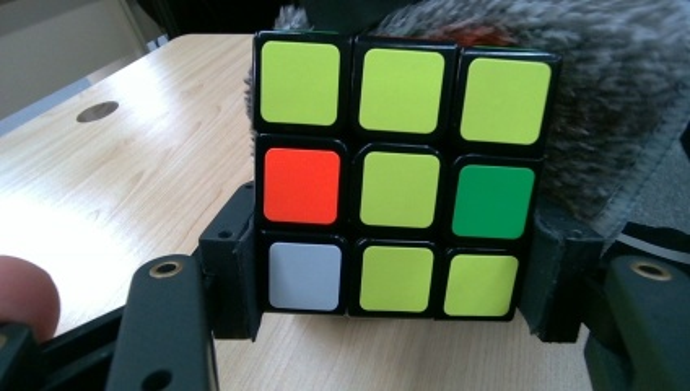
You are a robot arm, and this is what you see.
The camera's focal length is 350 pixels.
**the scrambled puzzle cube at [401, 121] broader than 4 centimetres
A) No B) Yes**
B)

